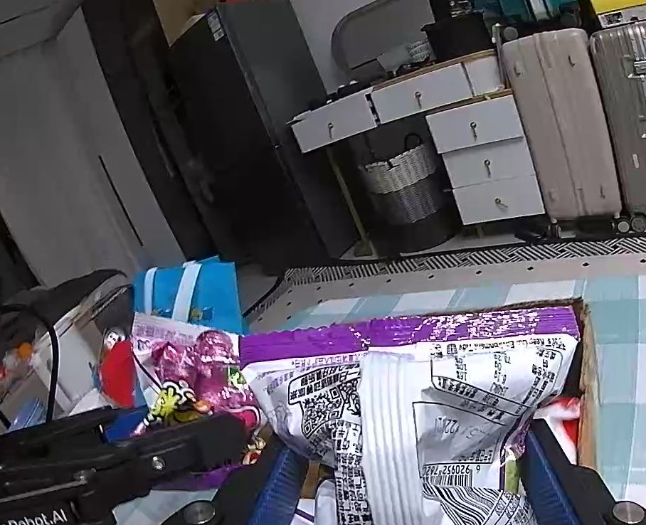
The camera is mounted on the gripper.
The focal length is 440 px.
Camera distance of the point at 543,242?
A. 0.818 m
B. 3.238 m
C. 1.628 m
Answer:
C. 1.628 m
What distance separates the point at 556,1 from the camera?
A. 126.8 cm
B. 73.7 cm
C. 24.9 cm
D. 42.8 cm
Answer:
A. 126.8 cm
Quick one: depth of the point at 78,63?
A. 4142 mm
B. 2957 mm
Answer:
B. 2957 mm
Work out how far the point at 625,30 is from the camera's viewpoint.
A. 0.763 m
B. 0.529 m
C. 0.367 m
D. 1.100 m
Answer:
D. 1.100 m
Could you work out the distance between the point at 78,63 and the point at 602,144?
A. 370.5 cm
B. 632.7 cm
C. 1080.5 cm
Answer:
A. 370.5 cm
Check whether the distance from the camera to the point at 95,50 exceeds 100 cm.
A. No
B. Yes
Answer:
B. Yes
